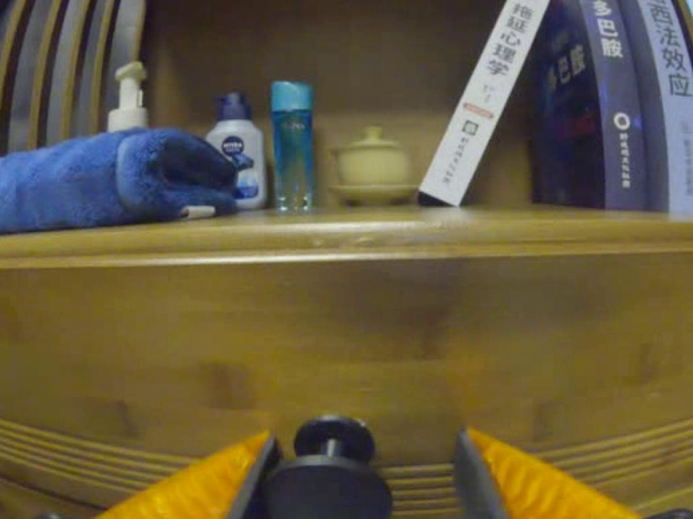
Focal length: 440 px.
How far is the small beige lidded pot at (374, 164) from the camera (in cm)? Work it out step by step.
Actual size ~ 6.7 cm
Edges: (337, 168), (411, 164)
Apparent size = sqrt((411 - 337)**2 + (168 - 164)**2) = 74 px
Distance from the camera = focal length * actual size / apparent size = 440 * 6.7 / 74 = 39.8 cm
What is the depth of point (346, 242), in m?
0.140
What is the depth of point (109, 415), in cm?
14.5
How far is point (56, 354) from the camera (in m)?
0.140
